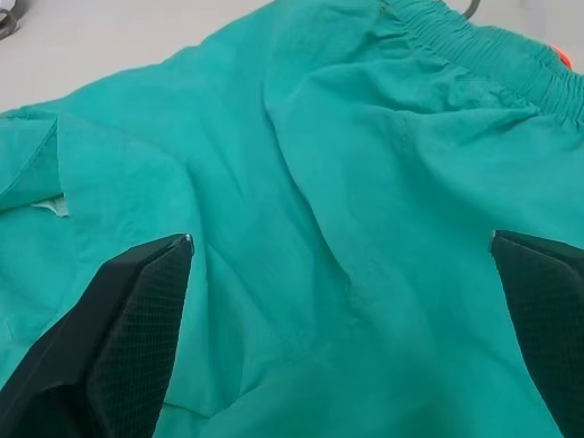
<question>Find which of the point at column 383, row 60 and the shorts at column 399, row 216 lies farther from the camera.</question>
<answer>The more distant is the point at column 383, row 60.</answer>
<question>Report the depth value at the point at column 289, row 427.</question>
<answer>Roughly 14 cm from the viewpoint.</answer>
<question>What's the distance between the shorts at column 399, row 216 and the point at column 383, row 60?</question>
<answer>Around 8 cm, point to point.</answer>
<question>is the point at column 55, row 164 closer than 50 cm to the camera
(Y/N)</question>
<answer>Y</answer>
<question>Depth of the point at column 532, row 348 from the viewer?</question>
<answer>I'd say 9 cm.</answer>
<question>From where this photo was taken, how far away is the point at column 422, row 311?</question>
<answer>It's roughly 15 cm from the lens.</answer>
